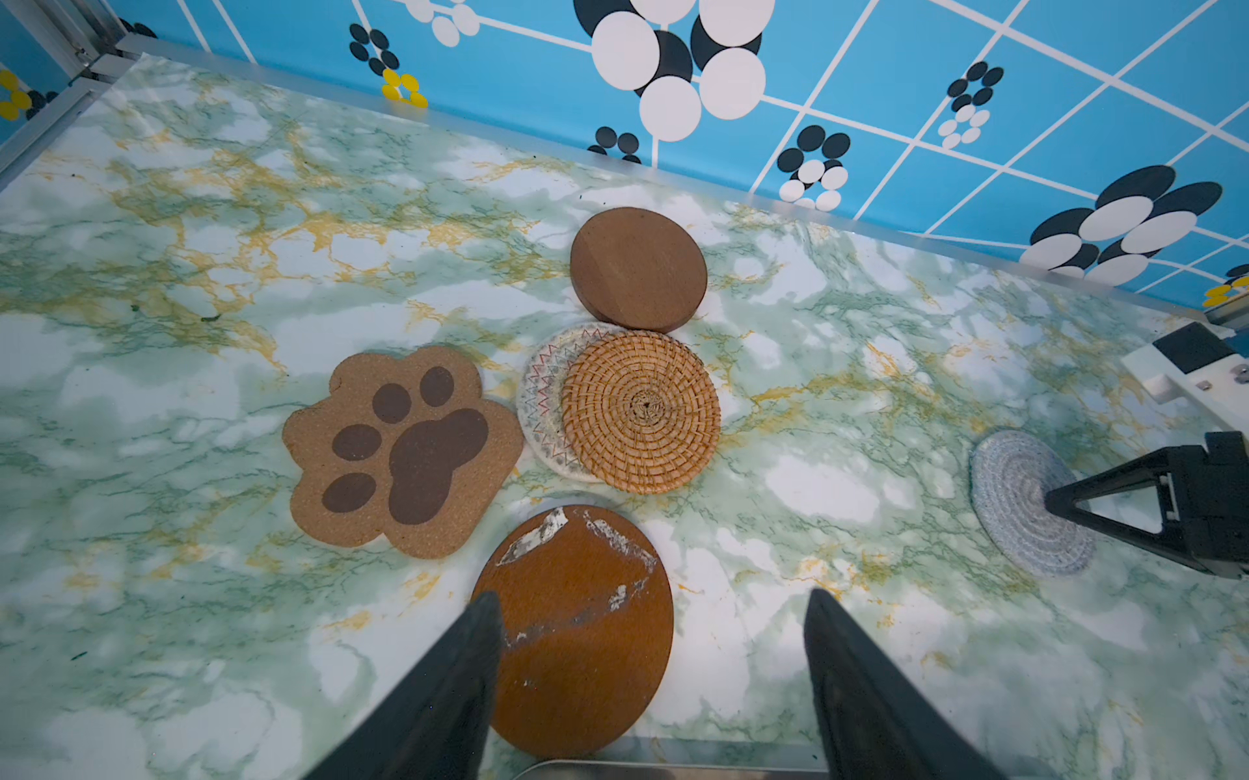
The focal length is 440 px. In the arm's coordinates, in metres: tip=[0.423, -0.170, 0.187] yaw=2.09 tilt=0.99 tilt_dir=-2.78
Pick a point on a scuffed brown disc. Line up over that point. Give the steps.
Scuffed brown disc: at (574, 572)
Spot straight below the gripper: (575, 619)
Error right in the picture ≈ -0.001 m
Error up in the picture ≈ 0.022 m
Picture right, in the arm's axes = (cos(yaw), sin(yaw)) = (cos(2.09), sin(2.09)) = (-0.496, 0.868)
Picture up, in the arm's axes = (-sin(yaw), cos(yaw)) = (-0.868, -0.496)
Move = error right · picture right + error up · picture up = -0.001 · (-0.496, 0.868) + 0.022 · (-0.868, -0.496) = (-0.019, -0.012) m
Goal = tip + move = (0.423, -0.170) + (-0.019, -0.012) = (0.404, -0.182) m
Length of the move = √((-0.019)² + (-0.012)²) = 0.022 m
Already lined up (within 0.02 m)? 0.022 ≥ 0.02, so no
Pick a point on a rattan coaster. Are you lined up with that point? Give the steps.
Rattan coaster: at (639, 394)
Spot straight below the gripper: (575, 619)
Error right in the picture ≈ 0.033 m
Error up in the picture ≈ 0.125 m
Picture right, in the arm's axes = (cos(yaw), sin(yaw)) = (cos(2.09), sin(2.09)) = (-0.496, 0.868)
Picture up, in the arm's axes = (-sin(yaw), cos(yaw)) = (-0.868, -0.496)
Move = error right · picture right + error up · picture up = 0.033 · (-0.496, 0.868) + 0.125 · (-0.868, -0.496) = (-0.125, -0.033) m
Goal = tip + move = (0.423, -0.170) + (-0.125, -0.033) = (0.298, -0.203) m
Length of the move = √((-0.125)² + (-0.033)²) = 0.129 m
Lined up (within 0.02 m)? 0.129 ≥ 0.02, so no
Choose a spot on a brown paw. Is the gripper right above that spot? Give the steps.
Brown paw: at (405, 450)
Spot straight below the gripper: (575, 619)
Error right in the picture ≈ -0.104 m
Error up in the picture ≈ 0.081 m
Picture right, in the arm's axes = (cos(yaw), sin(yaw)) = (cos(2.09), sin(2.09)) = (-0.496, 0.868)
Picture up, in the arm's axes = (-sin(yaw), cos(yaw)) = (-0.868, -0.496)
Move = error right · picture right + error up · picture up = -0.104 · (-0.496, 0.868) + 0.081 · (-0.868, -0.496) = (-0.019, -0.130) m
Goal = tip + move = (0.423, -0.170) + (-0.019, -0.130) = (0.404, -0.300) m
Length of the move = √((-0.019)² + (-0.130)²) = 0.131 m
Lined up (within 0.02 m)? 0.131 ≥ 0.02, so no
